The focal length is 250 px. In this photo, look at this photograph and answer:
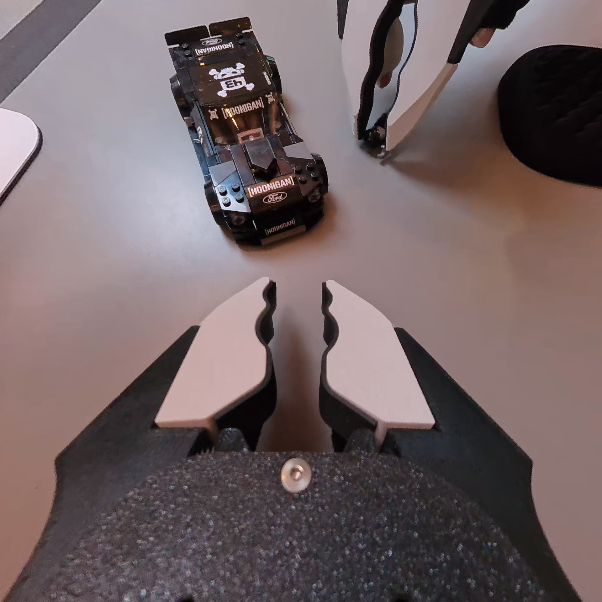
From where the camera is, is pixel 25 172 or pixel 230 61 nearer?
pixel 230 61

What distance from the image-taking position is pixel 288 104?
0.211m

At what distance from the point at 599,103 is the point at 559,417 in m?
0.234

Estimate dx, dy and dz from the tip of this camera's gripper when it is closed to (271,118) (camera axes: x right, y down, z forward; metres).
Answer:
(-0.018, -0.109, 0.021)

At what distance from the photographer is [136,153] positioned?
19.3 cm

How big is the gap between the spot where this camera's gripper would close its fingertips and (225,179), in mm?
79

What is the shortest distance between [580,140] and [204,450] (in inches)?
11.66

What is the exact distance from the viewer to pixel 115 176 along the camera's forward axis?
18.6 cm

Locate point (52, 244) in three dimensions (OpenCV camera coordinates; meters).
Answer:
(-0.167, -0.038, 0.170)

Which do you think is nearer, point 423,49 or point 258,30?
point 423,49

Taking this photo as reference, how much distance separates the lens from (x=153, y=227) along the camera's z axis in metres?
0.176

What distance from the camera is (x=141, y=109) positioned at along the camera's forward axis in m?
0.205

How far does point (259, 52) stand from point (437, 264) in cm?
20.0

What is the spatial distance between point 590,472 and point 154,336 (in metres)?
0.263

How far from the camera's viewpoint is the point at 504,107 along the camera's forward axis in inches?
8.13

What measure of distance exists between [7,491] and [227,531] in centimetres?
17.7

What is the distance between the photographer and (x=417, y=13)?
0.131m

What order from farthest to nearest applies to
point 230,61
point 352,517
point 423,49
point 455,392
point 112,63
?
point 112,63 → point 230,61 → point 423,49 → point 455,392 → point 352,517

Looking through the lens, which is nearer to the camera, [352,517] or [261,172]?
[352,517]

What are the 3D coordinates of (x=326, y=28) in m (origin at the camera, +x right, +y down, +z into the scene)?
(0.024, -0.256, 0.237)

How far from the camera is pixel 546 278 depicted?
0.173 metres

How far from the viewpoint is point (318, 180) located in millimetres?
157

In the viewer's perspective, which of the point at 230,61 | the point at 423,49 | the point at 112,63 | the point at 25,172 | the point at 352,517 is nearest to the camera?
the point at 352,517

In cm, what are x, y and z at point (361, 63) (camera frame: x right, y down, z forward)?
(3.8, -15.0, 16.0)

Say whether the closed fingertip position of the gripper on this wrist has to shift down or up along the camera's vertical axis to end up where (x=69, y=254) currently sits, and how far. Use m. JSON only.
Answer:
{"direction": "up", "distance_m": 0.022}

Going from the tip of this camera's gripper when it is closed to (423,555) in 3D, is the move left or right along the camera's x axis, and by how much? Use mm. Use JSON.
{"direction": "right", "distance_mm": 21}

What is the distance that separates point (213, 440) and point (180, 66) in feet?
0.793
